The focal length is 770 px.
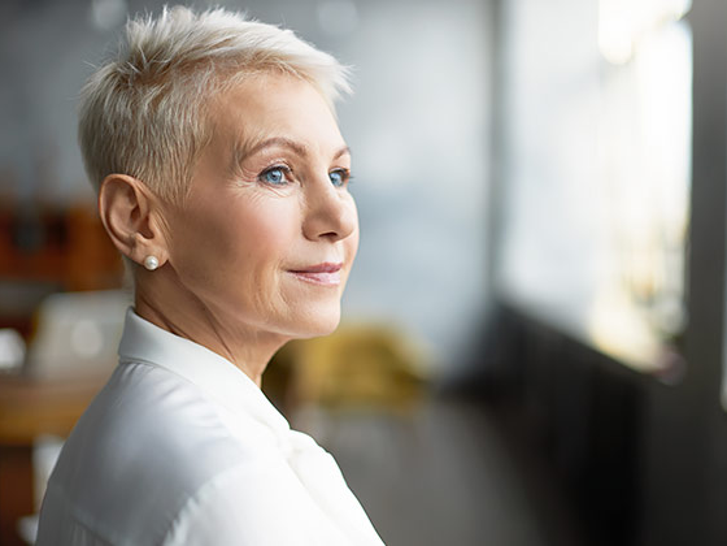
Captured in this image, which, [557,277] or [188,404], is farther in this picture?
[557,277]

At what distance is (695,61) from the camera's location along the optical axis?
8.57ft

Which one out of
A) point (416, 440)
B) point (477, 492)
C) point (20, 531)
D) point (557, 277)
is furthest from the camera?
point (557, 277)

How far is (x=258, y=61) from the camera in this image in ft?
2.29

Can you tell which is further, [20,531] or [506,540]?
[506,540]

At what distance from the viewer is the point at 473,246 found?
7259 mm

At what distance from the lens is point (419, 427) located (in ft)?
19.0

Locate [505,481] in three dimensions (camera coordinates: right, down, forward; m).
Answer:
(0.84, 1.24, 4.55)

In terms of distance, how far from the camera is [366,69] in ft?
23.3

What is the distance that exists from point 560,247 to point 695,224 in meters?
3.56

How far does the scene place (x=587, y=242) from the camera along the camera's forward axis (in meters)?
5.79

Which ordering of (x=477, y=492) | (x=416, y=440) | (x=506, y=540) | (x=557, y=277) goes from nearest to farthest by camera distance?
1. (x=506, y=540)
2. (x=477, y=492)
3. (x=416, y=440)
4. (x=557, y=277)

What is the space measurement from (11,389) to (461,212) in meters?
5.03

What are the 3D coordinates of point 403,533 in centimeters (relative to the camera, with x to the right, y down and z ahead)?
(19, 128, 375)

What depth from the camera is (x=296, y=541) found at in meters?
0.56

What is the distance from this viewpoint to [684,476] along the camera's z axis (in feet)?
8.89

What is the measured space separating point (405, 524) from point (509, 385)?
2.89 m

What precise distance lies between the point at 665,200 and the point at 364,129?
12.0 ft

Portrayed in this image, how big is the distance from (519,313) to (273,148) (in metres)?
5.80

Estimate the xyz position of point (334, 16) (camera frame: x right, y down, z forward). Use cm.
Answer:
(-27, -237, 708)

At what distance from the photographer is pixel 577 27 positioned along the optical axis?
5.98 m

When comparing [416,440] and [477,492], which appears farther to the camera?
[416,440]

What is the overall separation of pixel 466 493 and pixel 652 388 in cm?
161
